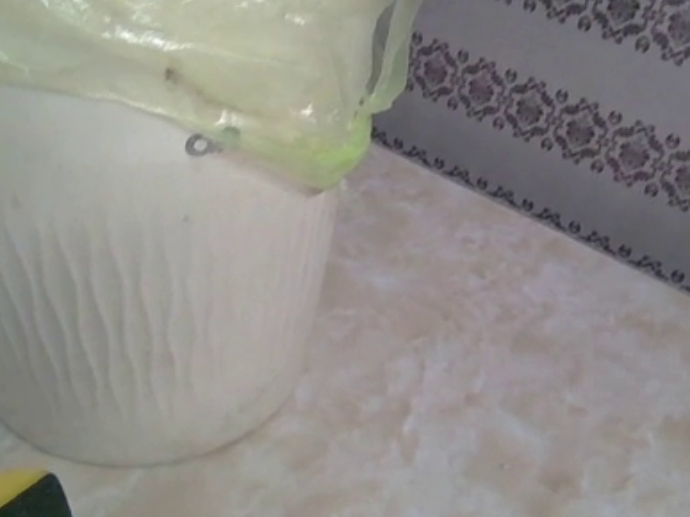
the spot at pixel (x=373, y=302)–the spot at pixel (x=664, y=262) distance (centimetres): 33.6
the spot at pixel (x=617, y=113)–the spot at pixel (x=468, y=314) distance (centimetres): 27.0
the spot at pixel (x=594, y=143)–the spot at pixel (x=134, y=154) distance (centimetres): 53.8
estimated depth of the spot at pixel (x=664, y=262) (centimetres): 70.3
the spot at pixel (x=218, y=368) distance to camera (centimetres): 39.3
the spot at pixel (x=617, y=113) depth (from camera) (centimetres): 66.7
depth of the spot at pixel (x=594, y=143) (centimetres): 69.5
